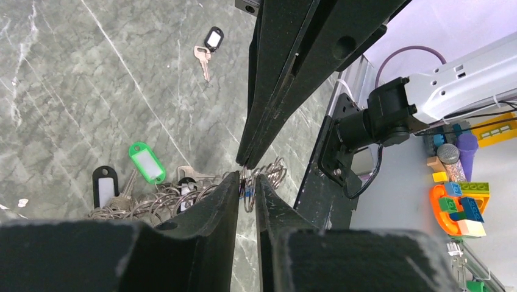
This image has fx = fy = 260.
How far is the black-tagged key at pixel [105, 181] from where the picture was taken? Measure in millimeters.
About 248 millimeters.
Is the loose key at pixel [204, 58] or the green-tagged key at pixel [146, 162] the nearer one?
The green-tagged key.
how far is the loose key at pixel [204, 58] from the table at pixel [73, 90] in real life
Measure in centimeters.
About 16.6 centimeters.
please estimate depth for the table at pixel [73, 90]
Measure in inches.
About 10.1 inches.
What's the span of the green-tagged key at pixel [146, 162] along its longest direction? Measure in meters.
About 0.050 meters.
